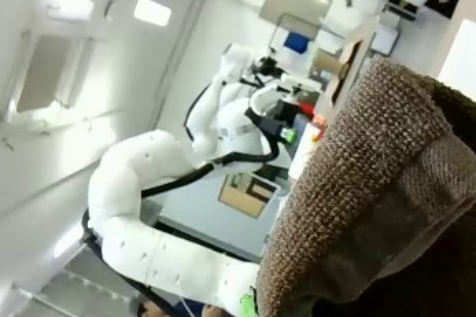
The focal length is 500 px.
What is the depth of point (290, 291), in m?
0.119
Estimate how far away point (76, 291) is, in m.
4.311
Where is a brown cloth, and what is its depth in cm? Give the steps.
Location: (390, 176)
Endpoints: (257, 294), (442, 114)
Apparent size = sqrt((442 - 257)**2 + (294 - 114)**2) = 258 px
Real size ~ 6.4 cm
Distance = focal length * real size / apparent size = 500 * 6.4 / 258 = 12.4 cm
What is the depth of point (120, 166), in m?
1.018
